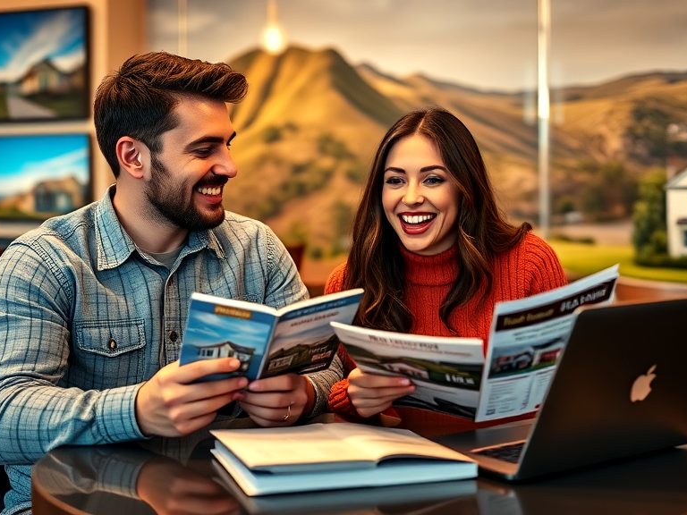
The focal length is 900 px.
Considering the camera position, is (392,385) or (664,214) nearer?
(392,385)

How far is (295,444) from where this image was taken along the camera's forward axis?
1.28 metres

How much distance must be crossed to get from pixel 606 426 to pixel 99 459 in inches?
29.2

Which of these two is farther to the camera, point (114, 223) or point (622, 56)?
point (622, 56)

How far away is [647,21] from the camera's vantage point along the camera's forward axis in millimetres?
4866

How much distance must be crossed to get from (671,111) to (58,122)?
3.52 meters

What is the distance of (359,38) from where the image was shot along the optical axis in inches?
214

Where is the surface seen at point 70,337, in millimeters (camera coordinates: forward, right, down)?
(1668, -507, 149)

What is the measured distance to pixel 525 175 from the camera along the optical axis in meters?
5.14

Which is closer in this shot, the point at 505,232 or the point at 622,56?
the point at 505,232

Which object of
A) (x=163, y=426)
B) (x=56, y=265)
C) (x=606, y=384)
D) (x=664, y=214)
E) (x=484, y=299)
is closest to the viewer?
(x=606, y=384)

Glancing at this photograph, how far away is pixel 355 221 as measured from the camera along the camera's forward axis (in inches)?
87.6

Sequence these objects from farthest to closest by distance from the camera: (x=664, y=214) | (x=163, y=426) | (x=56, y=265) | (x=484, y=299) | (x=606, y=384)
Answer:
(x=664, y=214), (x=484, y=299), (x=56, y=265), (x=163, y=426), (x=606, y=384)

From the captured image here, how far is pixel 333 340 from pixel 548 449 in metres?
0.40

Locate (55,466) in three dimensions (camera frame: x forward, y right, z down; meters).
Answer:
(1.32, -0.42, 0.31)

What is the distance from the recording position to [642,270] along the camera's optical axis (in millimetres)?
4921

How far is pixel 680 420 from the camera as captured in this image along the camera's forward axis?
135 centimetres

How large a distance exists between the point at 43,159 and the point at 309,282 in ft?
6.14

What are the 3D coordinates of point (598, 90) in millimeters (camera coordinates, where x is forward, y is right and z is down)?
(4985, 1409, -920)

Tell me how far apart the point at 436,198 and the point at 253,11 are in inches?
152

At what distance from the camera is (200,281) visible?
1.84 m

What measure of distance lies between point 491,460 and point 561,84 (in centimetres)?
409

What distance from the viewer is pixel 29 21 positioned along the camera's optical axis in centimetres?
539
